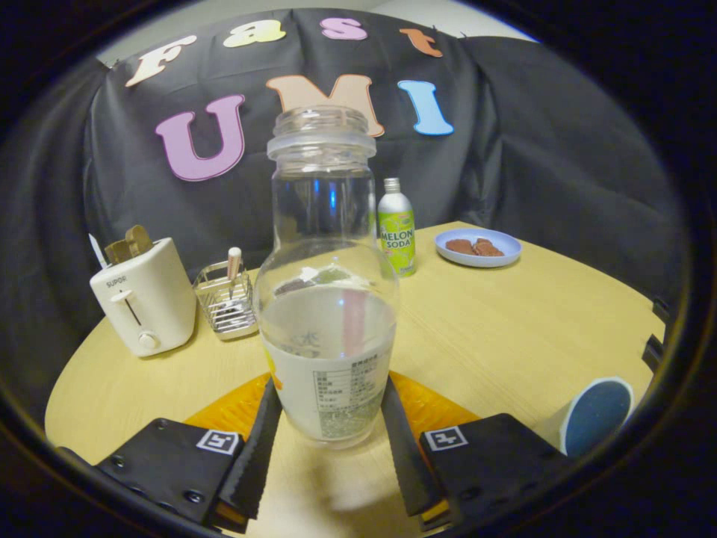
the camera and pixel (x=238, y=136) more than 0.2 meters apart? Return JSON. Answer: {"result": true}
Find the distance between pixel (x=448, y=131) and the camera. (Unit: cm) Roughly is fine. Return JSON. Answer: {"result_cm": 76}
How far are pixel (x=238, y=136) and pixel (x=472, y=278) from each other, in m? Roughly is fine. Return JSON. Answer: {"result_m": 0.75}
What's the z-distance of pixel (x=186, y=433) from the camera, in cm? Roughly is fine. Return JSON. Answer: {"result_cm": 5}
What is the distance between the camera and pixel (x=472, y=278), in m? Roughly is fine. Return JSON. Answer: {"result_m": 0.41}
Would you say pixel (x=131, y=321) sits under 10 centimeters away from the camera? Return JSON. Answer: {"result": false}
